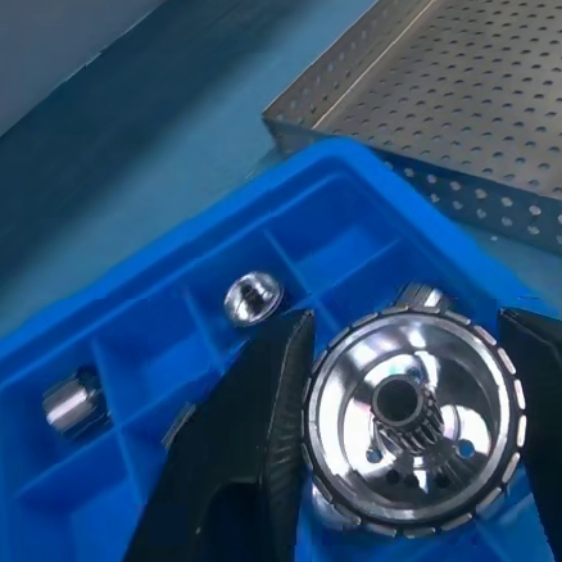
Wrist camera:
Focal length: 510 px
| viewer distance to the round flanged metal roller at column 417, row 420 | 8 cm. |
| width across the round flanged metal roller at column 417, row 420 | 4 cm. |
